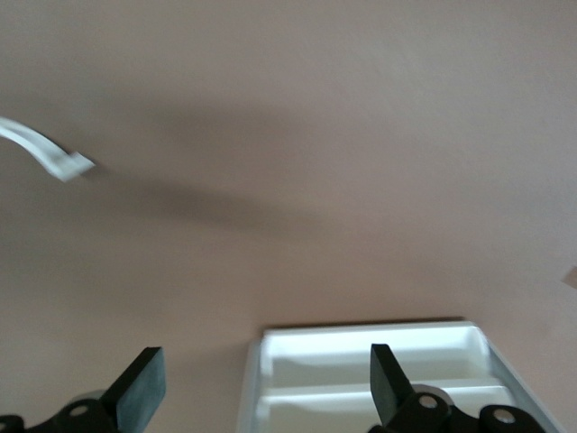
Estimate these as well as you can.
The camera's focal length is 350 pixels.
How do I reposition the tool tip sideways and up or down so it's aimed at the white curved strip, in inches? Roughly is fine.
Left by 9 in / up by 4 in

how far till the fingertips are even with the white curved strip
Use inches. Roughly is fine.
8 in

